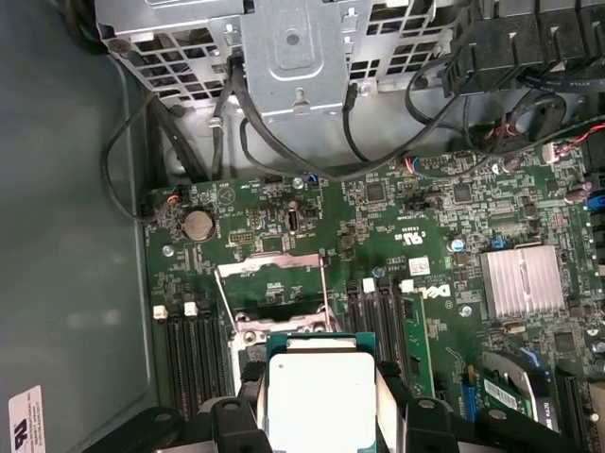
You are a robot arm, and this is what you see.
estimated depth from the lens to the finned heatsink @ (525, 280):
23.8 cm.
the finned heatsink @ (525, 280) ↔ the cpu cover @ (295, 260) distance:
14.8 cm.
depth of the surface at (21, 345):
14.7 cm.
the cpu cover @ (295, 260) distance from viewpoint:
25.2 cm.
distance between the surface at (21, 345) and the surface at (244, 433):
11.1 cm.
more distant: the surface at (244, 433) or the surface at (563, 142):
The surface at (563, 142).
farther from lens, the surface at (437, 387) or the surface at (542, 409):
The surface at (437, 387).
